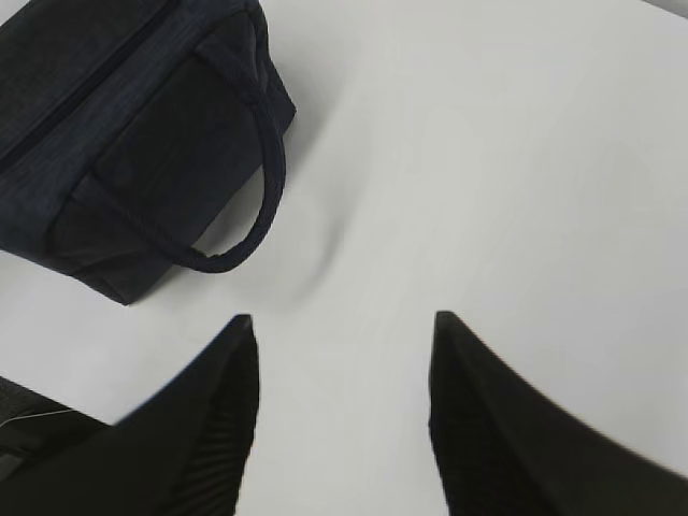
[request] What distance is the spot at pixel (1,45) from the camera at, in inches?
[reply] 11.0
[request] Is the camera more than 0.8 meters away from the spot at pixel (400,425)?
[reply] No
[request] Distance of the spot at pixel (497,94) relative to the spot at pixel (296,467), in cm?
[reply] 39.3
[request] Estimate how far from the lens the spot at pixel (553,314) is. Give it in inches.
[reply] 18.9
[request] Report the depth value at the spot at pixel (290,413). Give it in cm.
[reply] 45.2
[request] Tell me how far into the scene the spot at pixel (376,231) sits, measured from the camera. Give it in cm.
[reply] 48.9
